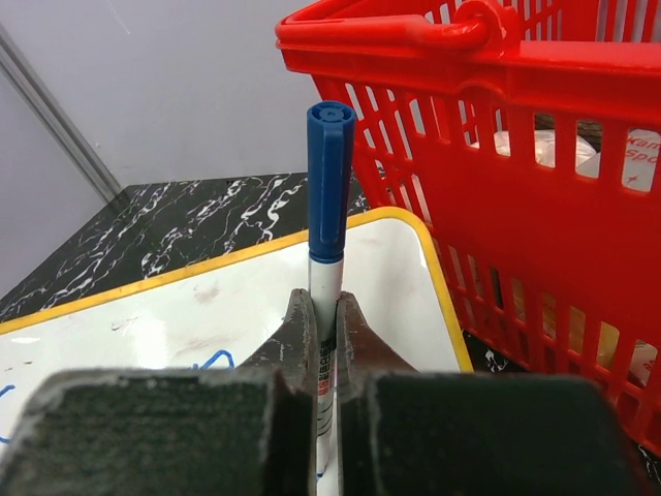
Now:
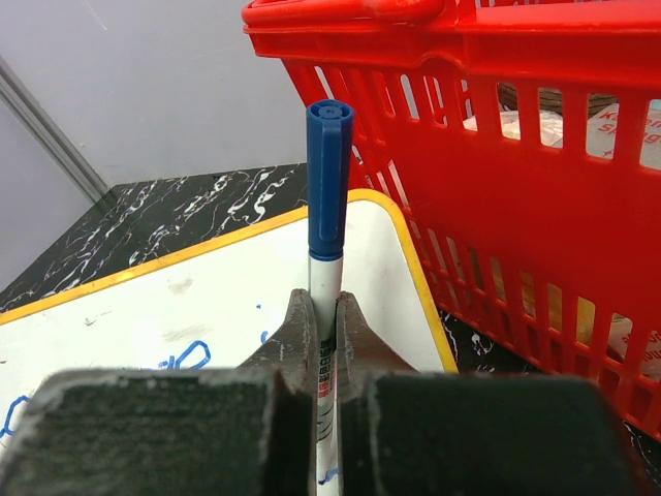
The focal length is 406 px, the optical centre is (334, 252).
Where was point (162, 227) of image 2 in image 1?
[175, 230]
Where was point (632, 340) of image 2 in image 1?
[655, 367]
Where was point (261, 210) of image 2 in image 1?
[275, 217]
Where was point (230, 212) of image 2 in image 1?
[244, 217]
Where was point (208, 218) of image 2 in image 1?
[221, 223]
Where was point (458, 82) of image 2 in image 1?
[494, 109]
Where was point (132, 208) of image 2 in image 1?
[145, 209]
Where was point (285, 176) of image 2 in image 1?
[299, 183]
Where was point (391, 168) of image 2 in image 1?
[417, 186]
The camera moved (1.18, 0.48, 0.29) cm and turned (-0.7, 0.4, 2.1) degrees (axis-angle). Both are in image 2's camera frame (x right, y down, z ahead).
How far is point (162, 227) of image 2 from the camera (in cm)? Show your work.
Match in image 1: (175, 230)
Lens distortion: small
Without the rotation = (175, 230) rotated by (0.7, -0.4, -2.1) degrees = (171, 231)
Parallax in x = 171 - 162 = 9 px, too small to triangulate
Depth ≈ 58.2 cm
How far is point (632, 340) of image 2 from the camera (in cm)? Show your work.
Match in image 1: (655, 367)
Lens distortion: small
Without the rotation = (655, 367) rotated by (0.7, -0.4, -2.1) degrees = (653, 349)
Parallax in x = 653 - 632 = 21 px
Pixels from centre = 653 - 334 = 319 px
Depth = (focal length × move right - pixels from centre × move ahead) / parallax = (406 × 1.18 - 319 × 0.29) / 21 = (479.08 - 92.51) / 21 = 386.57 / 21 = 18.4 cm
